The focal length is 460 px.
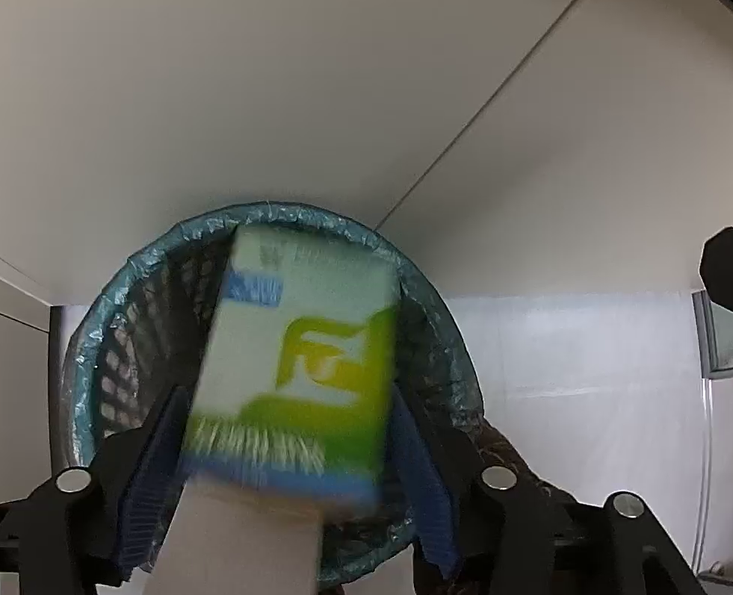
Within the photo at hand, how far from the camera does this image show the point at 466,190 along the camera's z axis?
34.0 cm

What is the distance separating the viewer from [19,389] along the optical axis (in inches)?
18.60

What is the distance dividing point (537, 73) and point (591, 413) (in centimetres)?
90.3

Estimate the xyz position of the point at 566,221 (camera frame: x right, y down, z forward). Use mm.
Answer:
(199, -72, 421)

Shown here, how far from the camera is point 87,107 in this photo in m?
0.179

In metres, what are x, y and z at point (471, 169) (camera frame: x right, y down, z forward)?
(0.075, -0.087, 0.306)

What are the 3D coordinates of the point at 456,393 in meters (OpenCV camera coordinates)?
(0.067, 0.070, 0.329)

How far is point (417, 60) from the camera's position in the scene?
7.45 inches

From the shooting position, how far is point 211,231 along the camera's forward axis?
0.304m

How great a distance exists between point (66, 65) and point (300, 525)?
0.642 ft

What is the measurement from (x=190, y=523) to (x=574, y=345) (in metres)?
0.981

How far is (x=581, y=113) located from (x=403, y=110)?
0.110 m

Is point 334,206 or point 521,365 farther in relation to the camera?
point 521,365

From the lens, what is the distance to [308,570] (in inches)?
3.46

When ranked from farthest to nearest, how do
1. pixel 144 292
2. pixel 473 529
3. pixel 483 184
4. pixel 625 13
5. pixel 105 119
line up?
pixel 483 184 > pixel 144 292 > pixel 105 119 > pixel 625 13 > pixel 473 529

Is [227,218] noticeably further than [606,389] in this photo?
No

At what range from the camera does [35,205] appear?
0.877 ft

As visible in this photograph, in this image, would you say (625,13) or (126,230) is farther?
(126,230)

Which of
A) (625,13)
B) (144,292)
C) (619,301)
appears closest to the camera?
(625,13)

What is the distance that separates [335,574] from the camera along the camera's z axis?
273 millimetres

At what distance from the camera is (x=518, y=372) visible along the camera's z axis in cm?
88.6

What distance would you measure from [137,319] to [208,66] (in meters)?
0.199

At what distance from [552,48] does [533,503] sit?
0.637 feet
